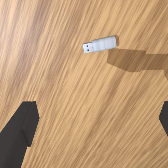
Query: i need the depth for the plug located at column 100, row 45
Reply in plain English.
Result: Its depth is about 8.2 inches.
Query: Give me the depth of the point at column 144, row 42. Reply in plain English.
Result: About 8.5 inches.
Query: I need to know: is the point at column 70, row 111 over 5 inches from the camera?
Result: yes
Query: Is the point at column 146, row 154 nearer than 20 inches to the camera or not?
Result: yes
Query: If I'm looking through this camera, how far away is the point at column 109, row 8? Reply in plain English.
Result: Roughly 7.8 inches from the viewpoint.
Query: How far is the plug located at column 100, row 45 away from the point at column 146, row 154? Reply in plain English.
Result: My estimate is 9.0 inches.
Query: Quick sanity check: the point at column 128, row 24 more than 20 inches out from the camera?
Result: no
